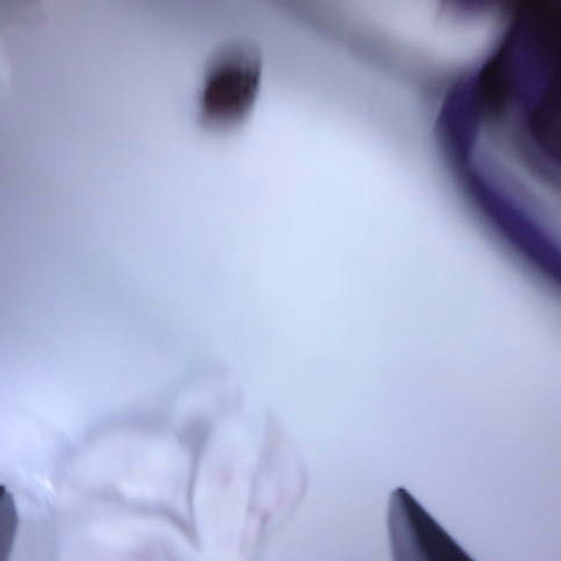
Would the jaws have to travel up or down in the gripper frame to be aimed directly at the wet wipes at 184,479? down
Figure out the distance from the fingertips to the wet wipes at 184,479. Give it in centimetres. approximately 11.6 cm
